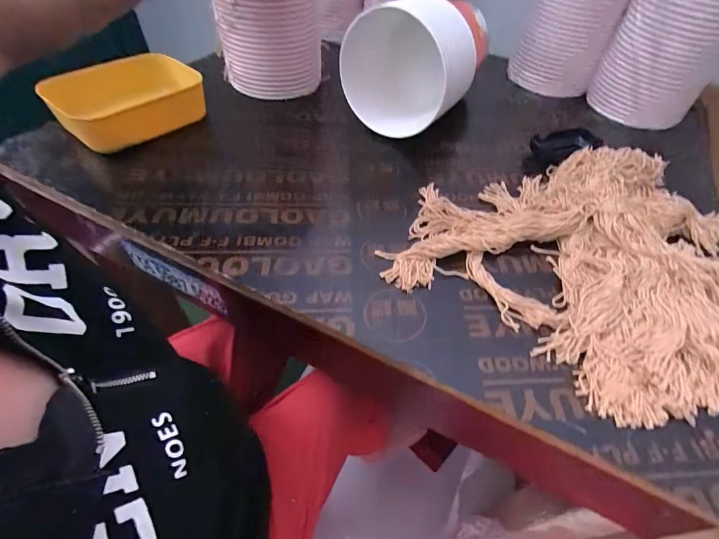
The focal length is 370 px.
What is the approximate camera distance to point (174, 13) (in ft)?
2.180

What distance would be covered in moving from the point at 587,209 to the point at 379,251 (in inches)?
9.81

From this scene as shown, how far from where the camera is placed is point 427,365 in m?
0.342

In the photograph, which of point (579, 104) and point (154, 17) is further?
point (579, 104)

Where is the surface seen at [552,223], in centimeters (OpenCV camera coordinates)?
(23.3, -5.5, 44.4)

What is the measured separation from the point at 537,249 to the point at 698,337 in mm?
174

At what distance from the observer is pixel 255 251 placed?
0.434 meters

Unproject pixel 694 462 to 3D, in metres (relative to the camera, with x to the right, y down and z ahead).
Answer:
(0.268, 0.155, 0.285)

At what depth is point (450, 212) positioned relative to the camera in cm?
46.8

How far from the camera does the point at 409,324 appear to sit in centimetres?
37.3

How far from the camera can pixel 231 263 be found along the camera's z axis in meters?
0.415

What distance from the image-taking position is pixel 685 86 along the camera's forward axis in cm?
64.4

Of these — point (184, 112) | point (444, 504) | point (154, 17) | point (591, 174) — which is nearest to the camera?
point (591, 174)

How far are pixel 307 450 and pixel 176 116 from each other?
55.2 cm

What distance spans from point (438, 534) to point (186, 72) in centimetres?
117.6

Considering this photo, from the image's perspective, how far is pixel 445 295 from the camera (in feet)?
1.302

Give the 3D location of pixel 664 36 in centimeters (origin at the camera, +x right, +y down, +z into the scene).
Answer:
(49.8, -38.0, 60.8)

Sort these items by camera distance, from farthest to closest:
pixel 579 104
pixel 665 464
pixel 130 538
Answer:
1. pixel 579 104
2. pixel 665 464
3. pixel 130 538

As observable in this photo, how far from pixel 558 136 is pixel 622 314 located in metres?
0.373

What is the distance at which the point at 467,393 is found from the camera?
12.81 inches

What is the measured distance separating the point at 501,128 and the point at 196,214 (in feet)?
2.102

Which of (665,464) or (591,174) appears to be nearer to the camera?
(665,464)
